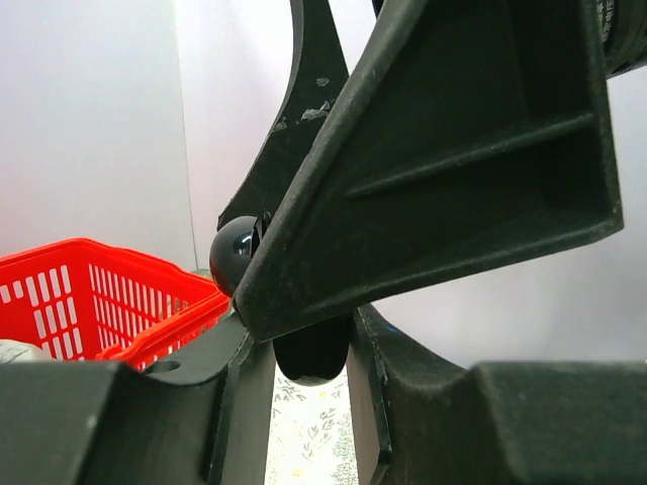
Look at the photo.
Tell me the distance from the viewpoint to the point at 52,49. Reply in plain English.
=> Estimated at 58.5 centimetres.
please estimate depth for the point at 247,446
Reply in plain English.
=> About 7.7 centimetres from the camera.
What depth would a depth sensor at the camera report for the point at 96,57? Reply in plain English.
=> About 64.4 centimetres from the camera.
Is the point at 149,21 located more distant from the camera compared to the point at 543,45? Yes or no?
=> yes
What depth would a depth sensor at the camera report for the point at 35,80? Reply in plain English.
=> 57.2 centimetres or so.
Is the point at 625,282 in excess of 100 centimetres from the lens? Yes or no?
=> no
